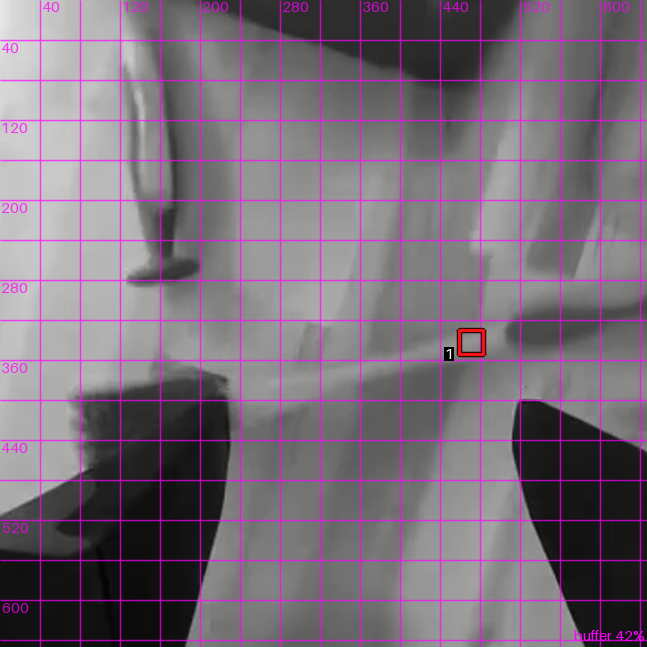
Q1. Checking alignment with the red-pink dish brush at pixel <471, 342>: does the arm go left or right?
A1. Right

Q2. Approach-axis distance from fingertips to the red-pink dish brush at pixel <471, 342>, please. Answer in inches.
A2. 4.9 inches

